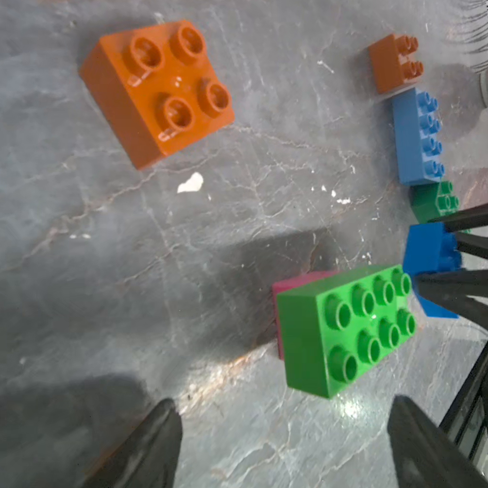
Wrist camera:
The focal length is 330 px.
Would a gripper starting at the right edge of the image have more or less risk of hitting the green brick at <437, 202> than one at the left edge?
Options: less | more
more
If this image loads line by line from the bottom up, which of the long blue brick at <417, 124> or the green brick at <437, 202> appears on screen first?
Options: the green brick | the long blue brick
the green brick
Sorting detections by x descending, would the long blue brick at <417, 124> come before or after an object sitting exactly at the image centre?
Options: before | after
before
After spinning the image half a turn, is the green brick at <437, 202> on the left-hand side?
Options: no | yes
yes
